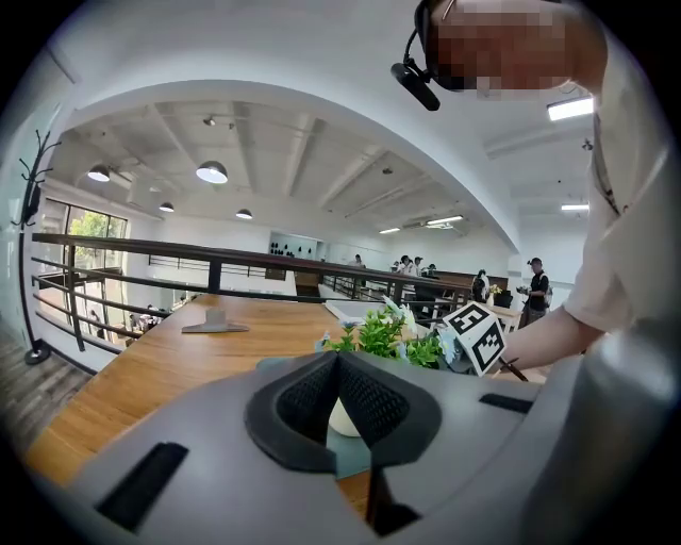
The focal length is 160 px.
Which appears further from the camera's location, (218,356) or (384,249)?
(384,249)

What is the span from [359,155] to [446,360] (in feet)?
14.534

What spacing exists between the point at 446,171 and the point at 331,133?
8.591ft

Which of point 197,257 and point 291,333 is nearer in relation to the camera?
point 291,333

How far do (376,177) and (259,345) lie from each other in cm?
478.9

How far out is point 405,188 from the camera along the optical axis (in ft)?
13.229

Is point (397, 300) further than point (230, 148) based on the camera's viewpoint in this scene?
No

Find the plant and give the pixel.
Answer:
[382, 334]

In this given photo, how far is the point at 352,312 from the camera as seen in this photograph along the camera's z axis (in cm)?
75.3

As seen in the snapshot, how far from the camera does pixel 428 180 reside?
3.360 meters

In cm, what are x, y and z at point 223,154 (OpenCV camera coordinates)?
(-305.8, -323.2, 320.9)

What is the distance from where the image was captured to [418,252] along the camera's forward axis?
598.9cm

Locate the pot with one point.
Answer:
(344,418)

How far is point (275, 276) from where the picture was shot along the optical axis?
269.24 inches

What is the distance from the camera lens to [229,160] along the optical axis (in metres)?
3.468

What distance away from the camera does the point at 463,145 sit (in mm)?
1562

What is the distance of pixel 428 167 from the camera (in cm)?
136.6

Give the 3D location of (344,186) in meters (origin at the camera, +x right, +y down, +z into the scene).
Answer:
(0.219, -2.718, 4.627)

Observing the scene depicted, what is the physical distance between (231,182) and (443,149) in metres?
6.141
